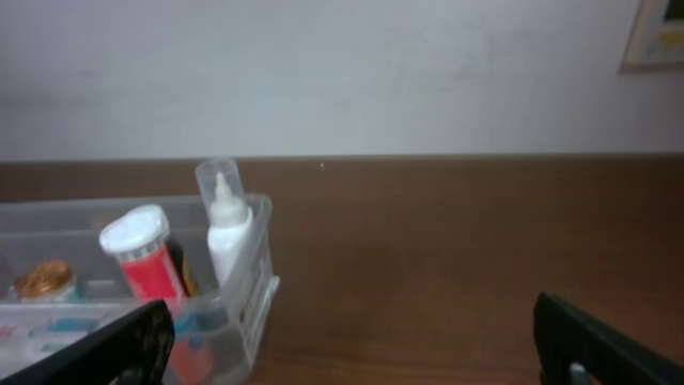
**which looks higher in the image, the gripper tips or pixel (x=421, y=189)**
Pixel (x=421, y=189)

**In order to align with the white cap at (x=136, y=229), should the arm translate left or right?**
Left

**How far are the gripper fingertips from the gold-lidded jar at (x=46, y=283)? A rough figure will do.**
34 centimetres

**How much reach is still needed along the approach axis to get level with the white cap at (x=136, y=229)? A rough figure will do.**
15 centimetres

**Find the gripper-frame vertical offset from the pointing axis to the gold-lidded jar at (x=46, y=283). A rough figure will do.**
13 centimetres down

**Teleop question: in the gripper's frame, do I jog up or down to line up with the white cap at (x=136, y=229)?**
Down

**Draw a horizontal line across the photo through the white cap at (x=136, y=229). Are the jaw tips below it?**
Yes

